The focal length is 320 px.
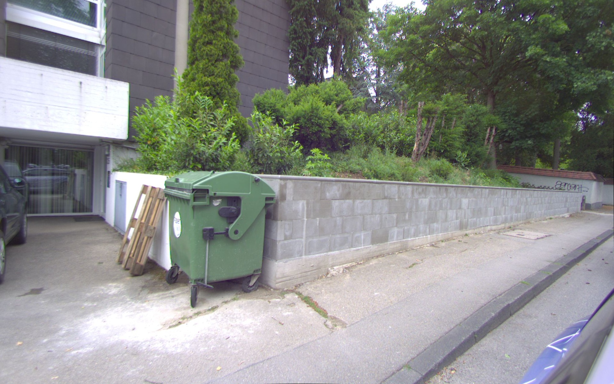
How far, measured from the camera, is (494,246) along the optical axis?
21.9 ft

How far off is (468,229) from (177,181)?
22.8 ft

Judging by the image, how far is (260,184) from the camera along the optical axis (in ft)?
12.2

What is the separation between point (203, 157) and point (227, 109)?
111cm

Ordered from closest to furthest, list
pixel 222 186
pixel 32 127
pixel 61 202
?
pixel 222 186 < pixel 32 127 < pixel 61 202

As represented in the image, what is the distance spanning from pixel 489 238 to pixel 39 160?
39.4 feet

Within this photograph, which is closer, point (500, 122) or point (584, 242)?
point (584, 242)

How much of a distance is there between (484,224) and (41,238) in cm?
1030

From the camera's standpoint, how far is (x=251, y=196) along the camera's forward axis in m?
3.67

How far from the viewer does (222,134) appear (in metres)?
5.28

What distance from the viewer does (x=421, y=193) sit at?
6.33 meters

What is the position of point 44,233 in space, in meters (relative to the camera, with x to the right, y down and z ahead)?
(-5.47, 0.92, 6.73)

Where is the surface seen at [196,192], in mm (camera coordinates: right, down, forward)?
(-1114, 40, 3334)

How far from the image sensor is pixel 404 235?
5.97 metres

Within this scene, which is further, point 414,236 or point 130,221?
point 414,236

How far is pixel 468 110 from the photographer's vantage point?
45.6ft

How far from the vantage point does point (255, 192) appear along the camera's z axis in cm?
368

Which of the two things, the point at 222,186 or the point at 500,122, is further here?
the point at 500,122

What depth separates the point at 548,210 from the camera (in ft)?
42.2

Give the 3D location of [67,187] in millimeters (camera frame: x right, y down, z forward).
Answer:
(-6960, -41, 9393)

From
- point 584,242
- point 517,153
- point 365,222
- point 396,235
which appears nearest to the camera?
point 365,222

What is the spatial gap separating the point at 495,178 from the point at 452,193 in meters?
8.18

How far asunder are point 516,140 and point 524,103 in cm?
190
